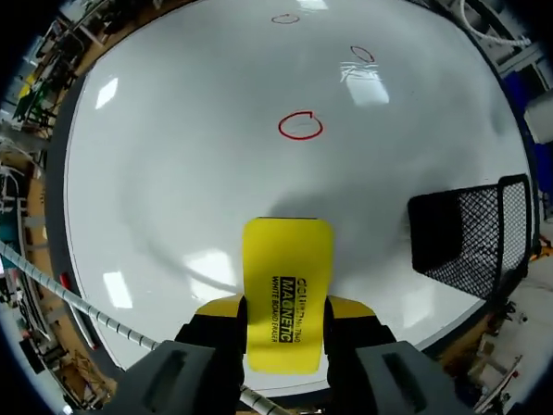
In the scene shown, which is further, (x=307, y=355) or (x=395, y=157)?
(x=395, y=157)

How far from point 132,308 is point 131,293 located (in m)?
0.020

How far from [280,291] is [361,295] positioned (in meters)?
0.093

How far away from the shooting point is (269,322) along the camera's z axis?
0.303ft

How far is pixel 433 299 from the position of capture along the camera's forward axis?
139 millimetres

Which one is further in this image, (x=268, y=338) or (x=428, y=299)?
(x=428, y=299)

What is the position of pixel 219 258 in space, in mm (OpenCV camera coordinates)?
(-46, 42, 151)

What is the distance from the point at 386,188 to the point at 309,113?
9.1 cm

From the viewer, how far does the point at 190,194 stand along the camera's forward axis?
0.154 meters

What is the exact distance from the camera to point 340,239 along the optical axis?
147mm

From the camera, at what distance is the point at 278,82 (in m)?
0.154

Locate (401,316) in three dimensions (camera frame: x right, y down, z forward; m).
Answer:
(0.122, 0.106, 0.141)

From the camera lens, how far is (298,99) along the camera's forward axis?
153 millimetres

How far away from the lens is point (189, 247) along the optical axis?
0.153 meters

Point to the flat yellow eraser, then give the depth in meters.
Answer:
(287, 266), 0.095 meters

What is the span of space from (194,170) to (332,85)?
0.478ft

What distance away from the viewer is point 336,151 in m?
0.149

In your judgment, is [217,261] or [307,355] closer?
[307,355]
